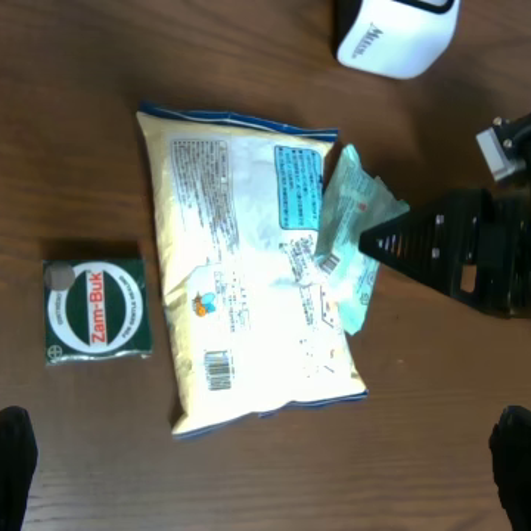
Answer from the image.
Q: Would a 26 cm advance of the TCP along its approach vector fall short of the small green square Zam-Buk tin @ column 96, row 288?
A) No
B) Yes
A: A)
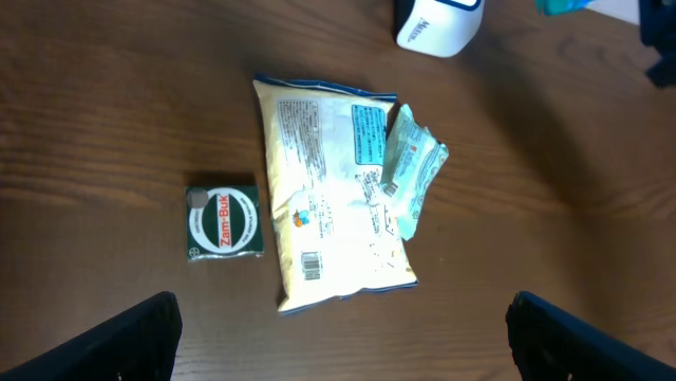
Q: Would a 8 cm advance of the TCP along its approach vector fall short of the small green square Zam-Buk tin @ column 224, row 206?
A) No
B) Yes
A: B)
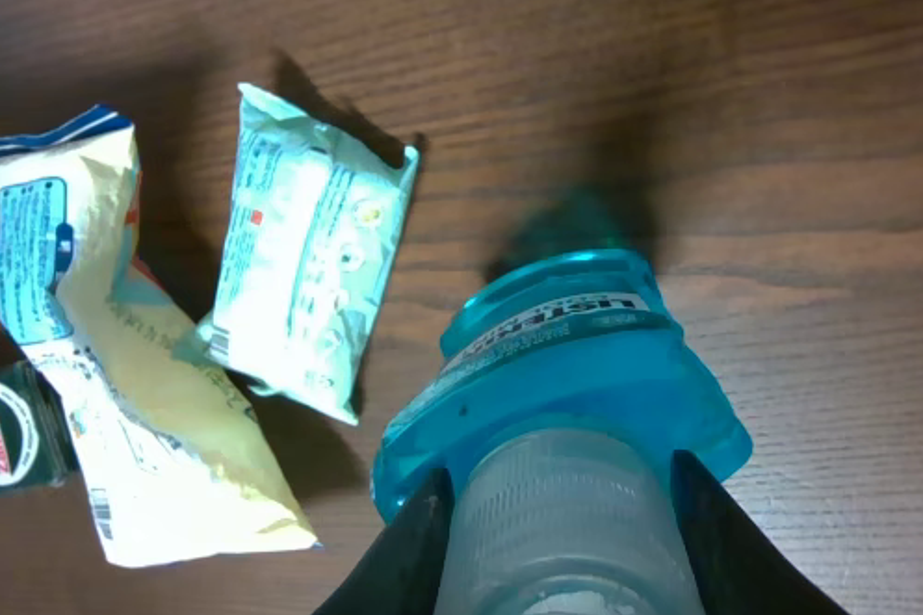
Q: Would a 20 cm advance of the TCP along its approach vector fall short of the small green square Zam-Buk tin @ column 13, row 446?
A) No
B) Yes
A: A)
